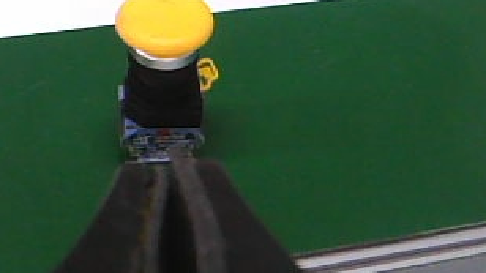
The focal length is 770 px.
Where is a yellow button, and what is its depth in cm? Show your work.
Pixel: (164, 22)
Edge pixels: (115, 22), (213, 22)
Size in the image = 213 - 115 = 98 px
Physical size ≈ 3.8 cm
Distance from the camera = focal length * physical size / size in the image = 770 * 3.8 / 98 = 29.9 cm
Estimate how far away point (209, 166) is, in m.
0.115
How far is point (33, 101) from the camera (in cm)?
36.3
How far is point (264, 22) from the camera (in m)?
0.410
